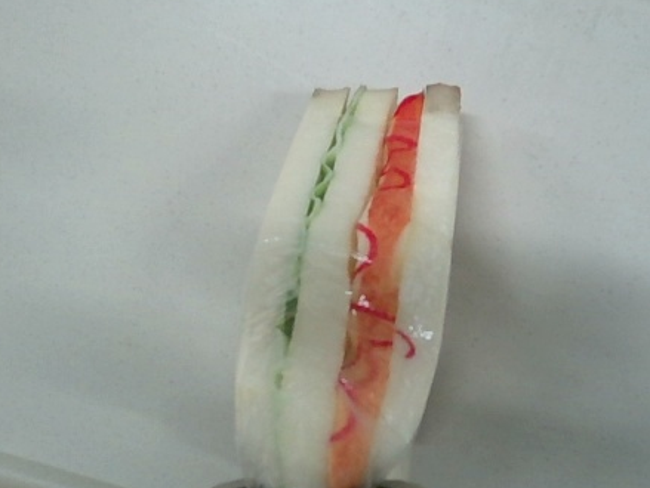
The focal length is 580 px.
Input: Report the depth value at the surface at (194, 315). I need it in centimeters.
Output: 23.1
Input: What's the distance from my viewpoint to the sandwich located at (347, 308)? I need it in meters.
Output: 0.129
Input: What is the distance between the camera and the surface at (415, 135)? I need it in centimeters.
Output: 16.7
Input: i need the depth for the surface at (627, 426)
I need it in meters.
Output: 0.208
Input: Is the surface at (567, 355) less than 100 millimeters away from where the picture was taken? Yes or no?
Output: No.
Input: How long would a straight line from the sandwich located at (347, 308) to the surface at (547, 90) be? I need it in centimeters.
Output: 11.7
